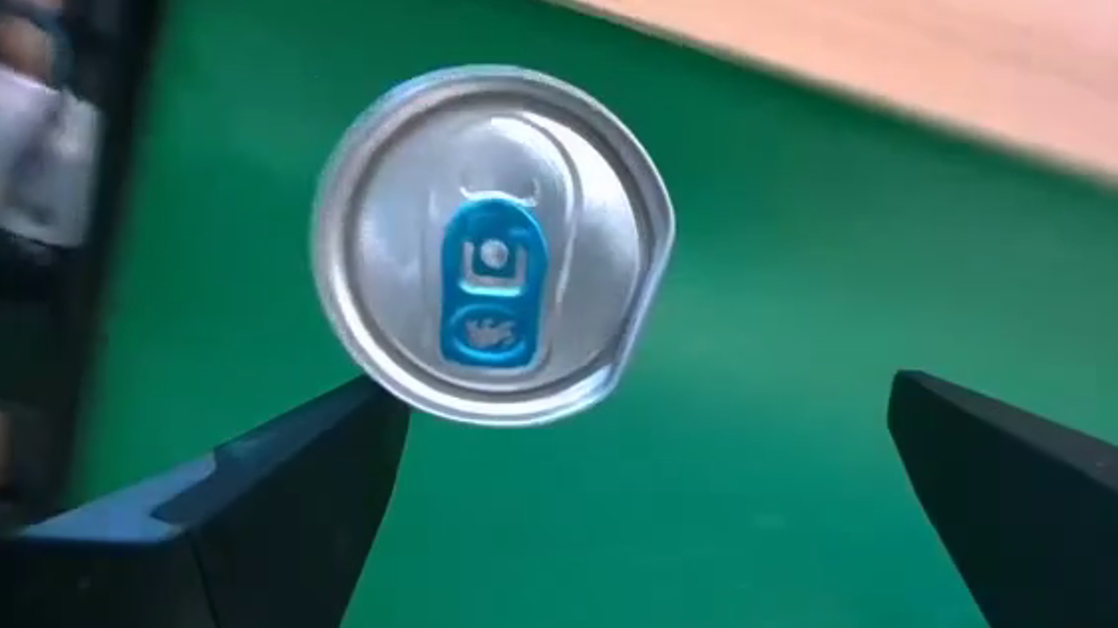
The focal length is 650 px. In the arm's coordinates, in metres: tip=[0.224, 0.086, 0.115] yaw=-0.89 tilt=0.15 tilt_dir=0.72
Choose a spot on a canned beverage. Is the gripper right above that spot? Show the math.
Canned beverage: pixel (496, 215)
Where the gripper would land: (624, 269)
Error right in the picture ≈ -0.023 m
Error up in the picture ≈ 0.032 m
Picture right, in the arm's axes = (cos(yaw), sin(yaw)) = (cos(-0.89), sin(-0.89)) = (0.629, -0.777)
Picture up, in the arm's axes = (-sin(yaw), cos(yaw)) = (0.777, 0.629)
Move = error right * picture right + error up * picture up = -0.023 * (0.629, -0.777) + 0.032 * (0.777, 0.629) = (0.010, 0.038) m
New position = tip + move = (0.224, 0.086) + (0.010, 0.038) = (0.234, 0.124) m
Length of the move = sqrt(0.010^2 + 0.038^2) = 0.039 m
Lined up (within 0.02 m)? 0.039 >= 0.02, so no
